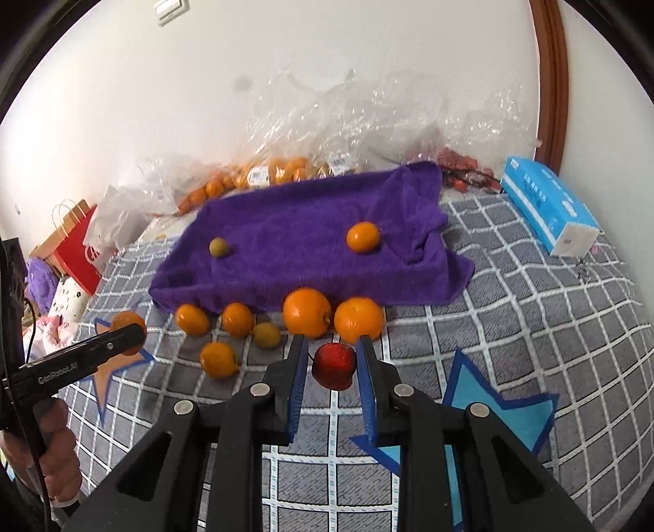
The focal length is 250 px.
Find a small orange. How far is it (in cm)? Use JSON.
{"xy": [361, 236], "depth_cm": 26.1}
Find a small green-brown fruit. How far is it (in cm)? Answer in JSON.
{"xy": [218, 246], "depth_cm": 30.7}
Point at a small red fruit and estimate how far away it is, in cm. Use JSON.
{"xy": [332, 365], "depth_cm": 10.5}
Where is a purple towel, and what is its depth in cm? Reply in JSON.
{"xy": [310, 245], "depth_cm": 30.2}
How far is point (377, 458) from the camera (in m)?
0.137
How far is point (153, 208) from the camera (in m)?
0.408
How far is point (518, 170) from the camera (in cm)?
25.5
